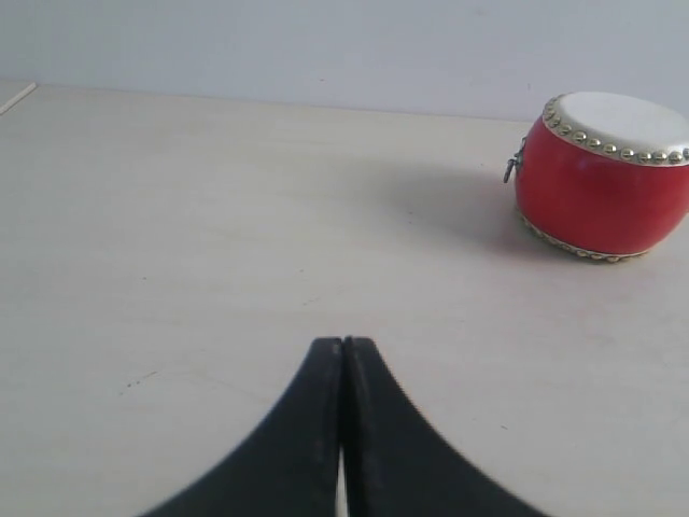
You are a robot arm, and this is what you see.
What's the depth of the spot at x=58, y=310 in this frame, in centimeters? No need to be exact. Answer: Roughly 37 cm.
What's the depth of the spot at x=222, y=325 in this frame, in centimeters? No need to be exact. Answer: Roughly 36 cm.
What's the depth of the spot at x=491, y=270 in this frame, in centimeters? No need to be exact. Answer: Roughly 43 cm.
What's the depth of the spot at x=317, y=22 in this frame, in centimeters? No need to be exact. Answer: Roughly 62 cm.
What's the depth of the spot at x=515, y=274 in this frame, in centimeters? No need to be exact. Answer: Roughly 43 cm.
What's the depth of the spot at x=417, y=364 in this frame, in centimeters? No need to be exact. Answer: Roughly 35 cm.
